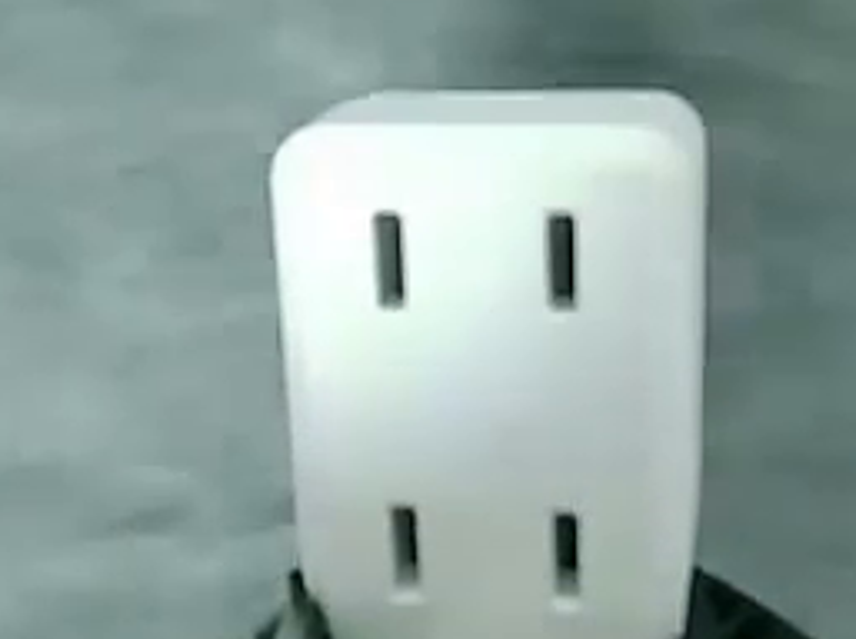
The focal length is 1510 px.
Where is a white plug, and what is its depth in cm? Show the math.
Pixel: (487, 251)
Edge pixels: (291, 444), (701, 444)
Span in pixels = 701 − 291 = 410 px
Physical span ≈ 3.0 cm
Depth = focal length × physical span ÷ span in pixels = 1510 × 3.0 ÷ 410 = 11.0 cm
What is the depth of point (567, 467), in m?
0.110
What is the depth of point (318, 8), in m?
0.140
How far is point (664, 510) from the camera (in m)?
0.111
